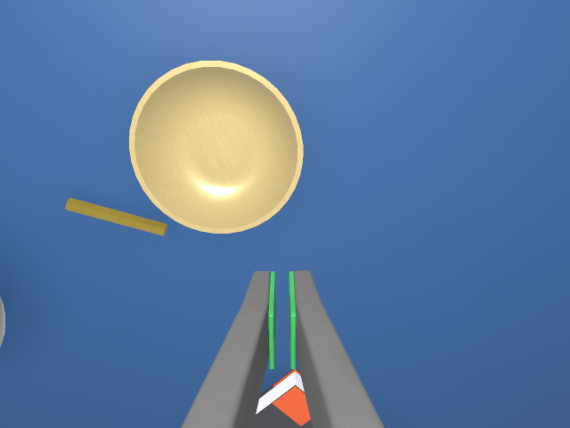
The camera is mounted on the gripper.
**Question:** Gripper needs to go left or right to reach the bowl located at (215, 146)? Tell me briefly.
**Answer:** Should be left.

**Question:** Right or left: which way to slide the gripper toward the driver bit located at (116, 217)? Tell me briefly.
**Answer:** Pretty sure it's left.

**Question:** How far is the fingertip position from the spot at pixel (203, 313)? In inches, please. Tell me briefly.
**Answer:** Close to 6.9 in.

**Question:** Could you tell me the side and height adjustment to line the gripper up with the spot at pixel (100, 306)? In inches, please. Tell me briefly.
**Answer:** Just 5.1 in to the left and 3.7 in down.

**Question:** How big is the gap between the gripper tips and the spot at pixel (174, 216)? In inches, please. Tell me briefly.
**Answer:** Around 4.9 in, I'd say.

